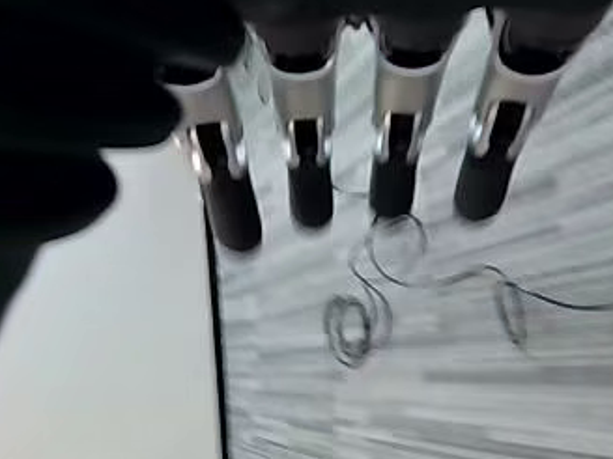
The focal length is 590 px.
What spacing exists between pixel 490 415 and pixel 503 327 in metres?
0.172

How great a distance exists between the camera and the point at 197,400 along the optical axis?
83.15 inches

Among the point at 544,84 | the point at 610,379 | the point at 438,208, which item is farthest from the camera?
the point at 438,208

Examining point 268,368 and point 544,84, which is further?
point 268,368

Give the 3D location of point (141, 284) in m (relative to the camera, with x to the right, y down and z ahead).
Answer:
(-0.590, 0.198, 2.091)

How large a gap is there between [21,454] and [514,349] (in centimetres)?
160.9

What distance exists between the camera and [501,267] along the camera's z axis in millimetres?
1089

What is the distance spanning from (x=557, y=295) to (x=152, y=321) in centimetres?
148.7

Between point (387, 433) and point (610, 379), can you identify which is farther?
point (387, 433)

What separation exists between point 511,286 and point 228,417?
142.7 centimetres

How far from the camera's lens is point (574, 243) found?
0.963 m

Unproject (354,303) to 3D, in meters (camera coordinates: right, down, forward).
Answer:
(0.122, 0.190, 1.494)

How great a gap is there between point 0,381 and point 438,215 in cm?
148.9

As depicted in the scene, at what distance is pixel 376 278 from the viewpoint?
4.644 ft

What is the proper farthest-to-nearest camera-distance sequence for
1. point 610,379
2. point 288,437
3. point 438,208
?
point 288,437, point 438,208, point 610,379

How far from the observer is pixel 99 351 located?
199.4 centimetres

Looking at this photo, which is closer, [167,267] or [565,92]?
[565,92]

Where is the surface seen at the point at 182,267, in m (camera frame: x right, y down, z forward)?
(-0.457, 0.143, 2.165)

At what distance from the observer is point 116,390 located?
199.5 centimetres

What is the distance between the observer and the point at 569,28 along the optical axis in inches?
6.21

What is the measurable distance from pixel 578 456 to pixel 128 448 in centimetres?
155.1

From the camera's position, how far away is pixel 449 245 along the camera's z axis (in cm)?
121.0

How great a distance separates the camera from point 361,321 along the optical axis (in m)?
1.465
